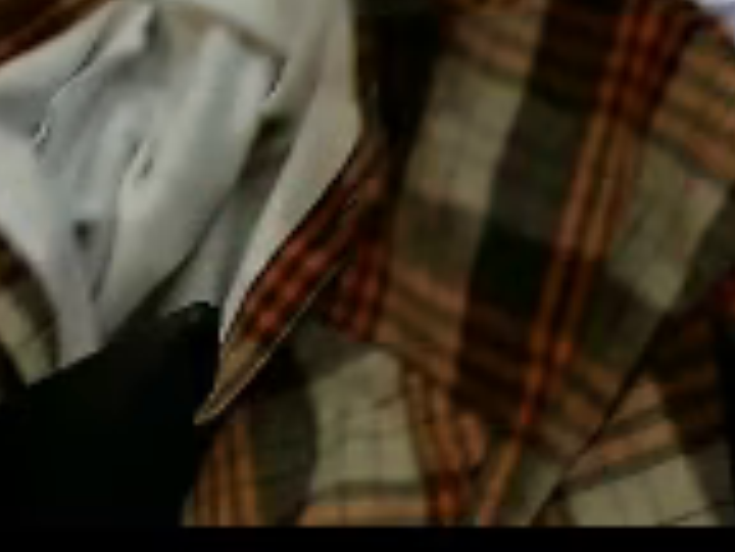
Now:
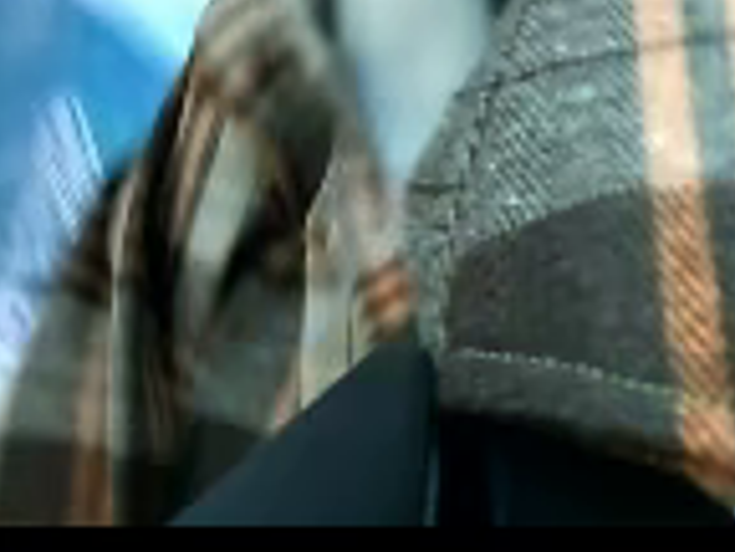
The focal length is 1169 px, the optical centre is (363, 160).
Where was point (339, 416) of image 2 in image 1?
on the gripper
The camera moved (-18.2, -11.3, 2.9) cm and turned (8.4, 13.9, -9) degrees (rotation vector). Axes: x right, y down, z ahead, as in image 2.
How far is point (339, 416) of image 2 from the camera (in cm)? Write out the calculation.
In image 1: it moves with the camera, so can't triangulate
Depth by eye ~ 12.5 cm
